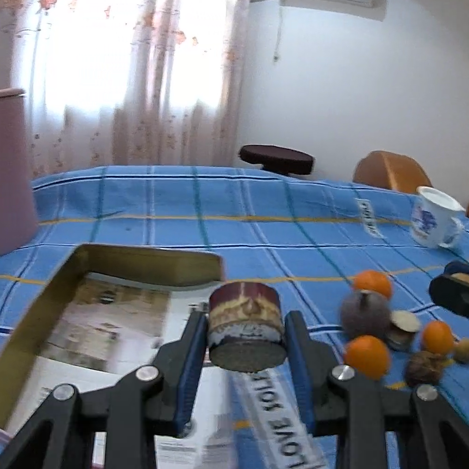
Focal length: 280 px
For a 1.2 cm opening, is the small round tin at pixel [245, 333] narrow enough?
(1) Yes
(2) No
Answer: 2
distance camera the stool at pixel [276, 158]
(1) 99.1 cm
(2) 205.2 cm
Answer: 2
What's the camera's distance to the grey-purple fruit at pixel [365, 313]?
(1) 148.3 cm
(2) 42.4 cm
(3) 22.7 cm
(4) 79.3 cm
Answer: 3
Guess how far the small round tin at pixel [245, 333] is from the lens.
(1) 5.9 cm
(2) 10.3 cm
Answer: 2
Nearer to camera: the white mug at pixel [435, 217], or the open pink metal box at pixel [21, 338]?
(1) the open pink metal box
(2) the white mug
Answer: 1
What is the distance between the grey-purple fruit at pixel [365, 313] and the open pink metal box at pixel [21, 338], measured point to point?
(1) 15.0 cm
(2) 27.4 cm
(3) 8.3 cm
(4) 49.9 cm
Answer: 2
